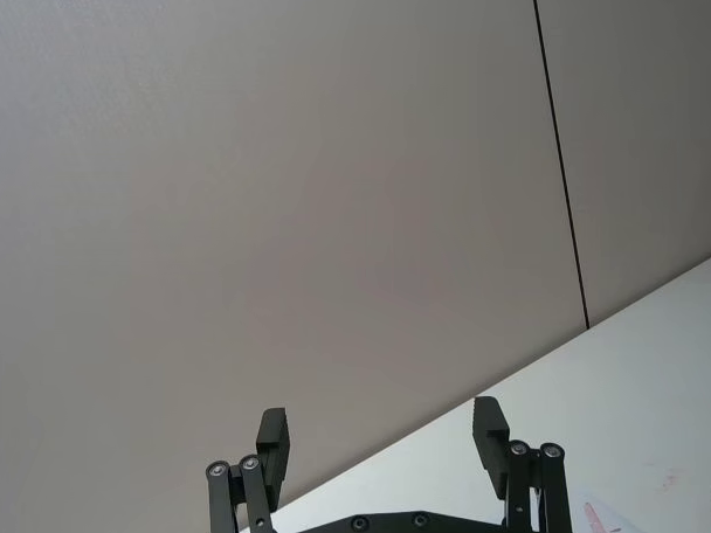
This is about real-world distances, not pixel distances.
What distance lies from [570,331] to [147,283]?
1.568ft

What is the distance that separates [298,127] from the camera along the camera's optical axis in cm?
36.8

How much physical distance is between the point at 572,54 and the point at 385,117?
0.810 feet

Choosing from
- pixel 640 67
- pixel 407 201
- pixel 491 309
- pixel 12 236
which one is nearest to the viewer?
pixel 12 236

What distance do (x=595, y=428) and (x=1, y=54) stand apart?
1.571ft

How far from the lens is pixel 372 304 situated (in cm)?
42.4

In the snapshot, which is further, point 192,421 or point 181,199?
point 192,421

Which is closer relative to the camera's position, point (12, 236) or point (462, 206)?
point (12, 236)

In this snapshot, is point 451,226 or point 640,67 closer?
point 451,226

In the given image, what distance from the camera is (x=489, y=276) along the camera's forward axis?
0.486 metres

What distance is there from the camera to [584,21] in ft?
1.621

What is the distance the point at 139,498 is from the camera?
356 mm

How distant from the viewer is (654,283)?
63.3cm

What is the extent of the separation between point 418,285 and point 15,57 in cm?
34.7

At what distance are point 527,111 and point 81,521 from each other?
53.9cm

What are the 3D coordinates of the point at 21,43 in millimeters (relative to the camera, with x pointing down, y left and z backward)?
(-137, 206, -281)

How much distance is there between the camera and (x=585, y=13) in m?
0.493

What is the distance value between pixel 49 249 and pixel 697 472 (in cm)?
45.4

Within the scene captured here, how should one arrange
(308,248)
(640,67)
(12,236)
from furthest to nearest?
(640,67)
(308,248)
(12,236)

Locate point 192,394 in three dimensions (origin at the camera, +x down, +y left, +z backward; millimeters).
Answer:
(102, 129, -362)

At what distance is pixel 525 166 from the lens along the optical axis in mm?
486

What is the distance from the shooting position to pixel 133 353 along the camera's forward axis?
1.109ft

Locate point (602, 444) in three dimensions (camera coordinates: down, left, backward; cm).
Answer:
(13.2, -18.3, -33.6)
